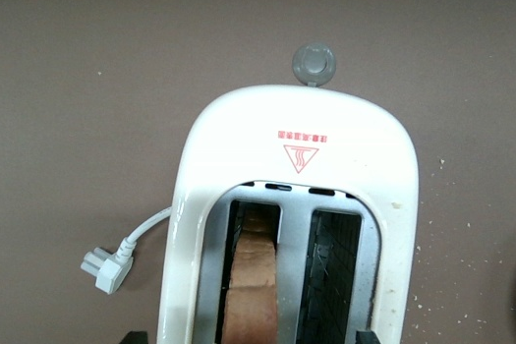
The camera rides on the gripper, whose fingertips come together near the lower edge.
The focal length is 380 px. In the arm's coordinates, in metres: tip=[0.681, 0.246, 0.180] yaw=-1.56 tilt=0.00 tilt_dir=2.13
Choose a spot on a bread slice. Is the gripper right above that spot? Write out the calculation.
Bread slice: pixel (250, 336)
Going straight down, the gripper lands at: (252, 342)
Offset right in the picture ≈ 0.001 m
Offset up in the picture ≈ 0.020 m
Picture right, in the arm's axes = (cos(yaw), sin(yaw)) = (cos(-1.56), sin(-1.56)) = (0.011, -1.000)
Picture up, in the arm's axes = (-sin(yaw), cos(yaw)) = (1.000, 0.011)
Move = offset right × picture right + offset up × picture up = 0.001 × (0.011, -1.000) + 0.020 × (1.000, 0.011) = (0.020, -0.001) m
New position = tip + move = (0.681, 0.246) + (0.020, -0.001) = (0.701, 0.245) m
Distance to move = √(0.020² + (-0.001)²) = 0.02002 m
Lined up (within 0.02 m)? 0.02002 ≥ 0.02, so no
